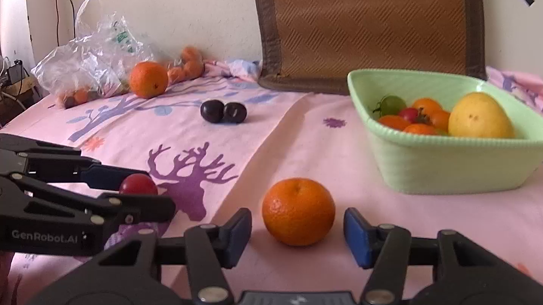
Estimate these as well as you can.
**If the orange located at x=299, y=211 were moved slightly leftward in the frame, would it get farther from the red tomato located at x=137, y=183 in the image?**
No

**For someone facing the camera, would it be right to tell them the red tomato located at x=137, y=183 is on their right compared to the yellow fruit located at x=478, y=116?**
Yes

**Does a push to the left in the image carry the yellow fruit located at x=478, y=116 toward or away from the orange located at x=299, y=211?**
Toward

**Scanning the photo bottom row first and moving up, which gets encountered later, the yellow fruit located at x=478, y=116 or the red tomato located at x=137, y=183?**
The yellow fruit

